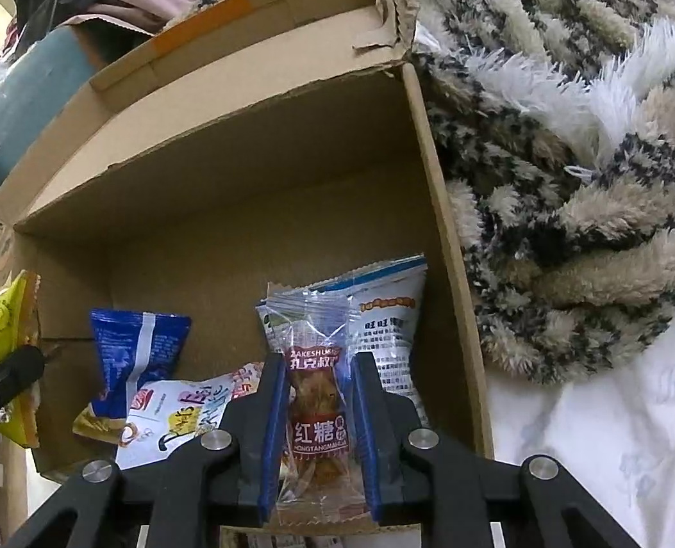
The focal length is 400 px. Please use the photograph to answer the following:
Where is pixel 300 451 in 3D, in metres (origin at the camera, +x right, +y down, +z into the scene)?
(-0.011, 0.055, 0.114)

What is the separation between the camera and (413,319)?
0.201 m

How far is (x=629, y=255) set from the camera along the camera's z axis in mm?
156

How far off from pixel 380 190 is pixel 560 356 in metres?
0.146

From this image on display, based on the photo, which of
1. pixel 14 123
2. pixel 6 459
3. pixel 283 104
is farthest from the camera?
pixel 6 459

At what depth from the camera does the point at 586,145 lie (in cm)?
18.2

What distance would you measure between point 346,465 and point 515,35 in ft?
0.881

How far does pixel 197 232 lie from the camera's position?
0.930ft

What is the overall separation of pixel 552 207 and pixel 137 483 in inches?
9.14

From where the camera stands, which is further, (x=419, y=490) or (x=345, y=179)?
(x=345, y=179)

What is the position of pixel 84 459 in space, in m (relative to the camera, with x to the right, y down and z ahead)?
(-0.189, 0.143, 0.230)

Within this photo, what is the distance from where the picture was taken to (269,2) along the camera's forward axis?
264mm

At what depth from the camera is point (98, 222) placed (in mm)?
245

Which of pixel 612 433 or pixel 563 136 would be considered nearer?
pixel 612 433

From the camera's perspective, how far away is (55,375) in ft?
0.754

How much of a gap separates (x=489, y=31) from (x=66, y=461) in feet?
1.407

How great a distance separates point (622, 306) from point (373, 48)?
7.11 inches

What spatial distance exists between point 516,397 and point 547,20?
26.1 centimetres

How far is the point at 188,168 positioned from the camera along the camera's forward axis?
202 millimetres

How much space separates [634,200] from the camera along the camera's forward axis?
14.6 cm

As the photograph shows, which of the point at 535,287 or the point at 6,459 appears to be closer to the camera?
the point at 535,287

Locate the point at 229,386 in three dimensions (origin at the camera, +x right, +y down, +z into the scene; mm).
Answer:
(-64, 67, 223)

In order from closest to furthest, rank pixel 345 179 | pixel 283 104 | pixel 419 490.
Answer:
pixel 419 490 < pixel 283 104 < pixel 345 179
